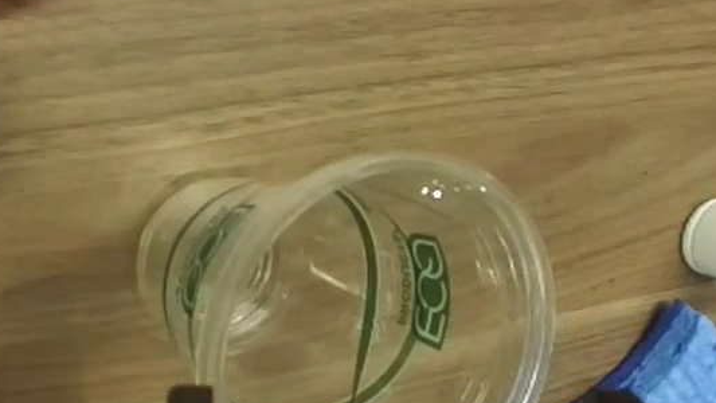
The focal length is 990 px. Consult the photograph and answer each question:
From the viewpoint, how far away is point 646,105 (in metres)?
0.42

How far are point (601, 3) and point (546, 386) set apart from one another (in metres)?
0.15

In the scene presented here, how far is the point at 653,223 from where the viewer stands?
432 millimetres

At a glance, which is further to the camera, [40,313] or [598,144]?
[598,144]

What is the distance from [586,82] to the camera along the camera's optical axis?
0.40 m

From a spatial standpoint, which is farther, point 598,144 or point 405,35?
point 598,144

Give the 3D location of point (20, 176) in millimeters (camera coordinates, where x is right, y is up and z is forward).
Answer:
(-103, 8, 292)

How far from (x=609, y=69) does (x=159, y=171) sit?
7.37 inches

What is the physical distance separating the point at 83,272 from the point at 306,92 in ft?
0.32

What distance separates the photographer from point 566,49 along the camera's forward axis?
0.39 meters

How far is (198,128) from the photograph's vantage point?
1.051ft

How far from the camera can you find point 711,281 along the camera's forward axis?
1.488ft

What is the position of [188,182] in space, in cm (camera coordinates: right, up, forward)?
(-5.6, 0.7, 32.2)

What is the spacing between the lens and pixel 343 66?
34.5 centimetres

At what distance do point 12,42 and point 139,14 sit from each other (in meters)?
0.04

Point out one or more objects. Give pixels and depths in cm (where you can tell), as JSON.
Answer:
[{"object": "blue sponge", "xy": [687, 375], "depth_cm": 42.1}, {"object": "table", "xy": [566, 16], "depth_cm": 39.0}, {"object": "clear cup", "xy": [367, 347]}]

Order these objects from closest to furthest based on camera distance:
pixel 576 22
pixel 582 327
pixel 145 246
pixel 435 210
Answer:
pixel 435 210 → pixel 145 246 → pixel 576 22 → pixel 582 327

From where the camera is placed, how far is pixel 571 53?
15.54 inches
